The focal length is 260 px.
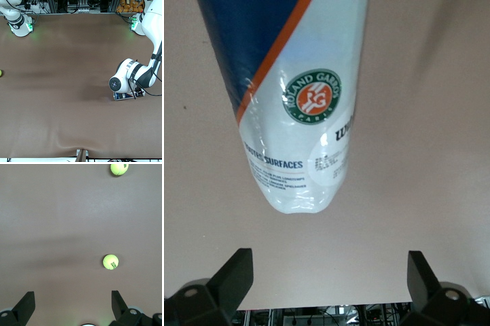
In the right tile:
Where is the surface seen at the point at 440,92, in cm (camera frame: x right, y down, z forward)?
(9.1, -5.6, 20.5)

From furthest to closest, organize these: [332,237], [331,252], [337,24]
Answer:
[331,252] > [332,237] > [337,24]

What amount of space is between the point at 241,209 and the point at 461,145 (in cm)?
26.8

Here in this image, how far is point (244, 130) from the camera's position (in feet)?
0.49

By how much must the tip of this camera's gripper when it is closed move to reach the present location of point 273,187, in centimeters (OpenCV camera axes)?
(-3.9, -4.8, 1.6)

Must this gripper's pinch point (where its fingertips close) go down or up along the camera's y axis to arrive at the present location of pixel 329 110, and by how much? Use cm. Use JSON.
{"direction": "up", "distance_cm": 9.0}

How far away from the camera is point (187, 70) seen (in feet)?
0.62

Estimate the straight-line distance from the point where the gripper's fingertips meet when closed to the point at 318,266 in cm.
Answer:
38.6

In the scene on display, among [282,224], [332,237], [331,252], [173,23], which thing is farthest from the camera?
[331,252]

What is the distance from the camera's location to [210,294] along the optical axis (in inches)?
4.23

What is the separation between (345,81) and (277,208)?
0.12m

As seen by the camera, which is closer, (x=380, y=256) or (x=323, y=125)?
(x=323, y=125)

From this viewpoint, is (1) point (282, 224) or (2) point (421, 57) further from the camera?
(1) point (282, 224)

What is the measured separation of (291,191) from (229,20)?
107mm

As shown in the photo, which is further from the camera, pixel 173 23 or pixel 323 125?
pixel 173 23

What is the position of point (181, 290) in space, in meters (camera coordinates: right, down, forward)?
(-0.058, 0.051, 0.109)

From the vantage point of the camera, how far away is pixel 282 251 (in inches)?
17.83

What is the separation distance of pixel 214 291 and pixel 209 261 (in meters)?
0.41

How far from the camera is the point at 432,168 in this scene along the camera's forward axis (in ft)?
0.93

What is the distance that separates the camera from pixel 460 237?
0.44 metres

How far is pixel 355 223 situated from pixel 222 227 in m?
0.19

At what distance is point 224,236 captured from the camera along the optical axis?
1.309 ft

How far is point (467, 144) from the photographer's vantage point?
0.25m

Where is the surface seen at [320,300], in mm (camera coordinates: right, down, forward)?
(-18, 402, 763)

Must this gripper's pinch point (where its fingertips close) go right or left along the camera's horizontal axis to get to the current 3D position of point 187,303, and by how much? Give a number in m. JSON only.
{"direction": "left", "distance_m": 0.055}

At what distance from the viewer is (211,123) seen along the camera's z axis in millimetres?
226

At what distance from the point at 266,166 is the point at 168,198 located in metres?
0.21
